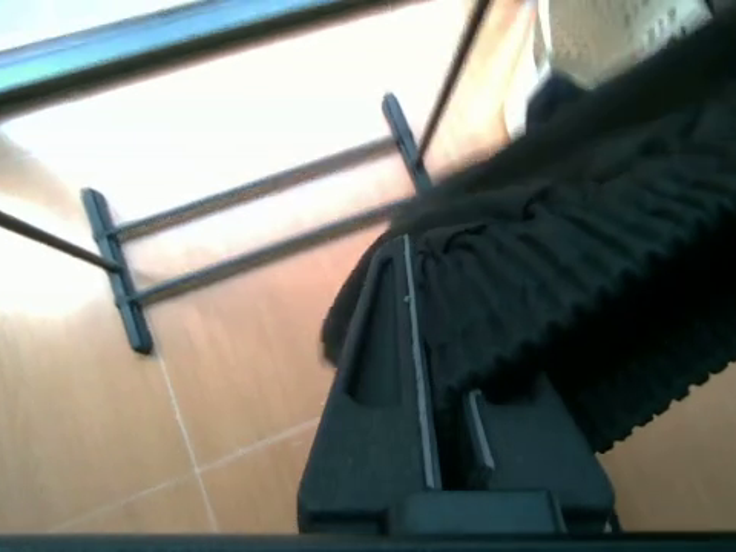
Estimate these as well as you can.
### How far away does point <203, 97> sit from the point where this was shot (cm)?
Roughly 126.8 cm

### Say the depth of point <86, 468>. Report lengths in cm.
Roughly 106.5 cm

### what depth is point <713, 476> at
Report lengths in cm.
Roughly 116.0 cm

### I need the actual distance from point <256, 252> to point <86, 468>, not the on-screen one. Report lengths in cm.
Roughly 57.6 cm

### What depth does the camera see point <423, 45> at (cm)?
Roughly 134.8 cm

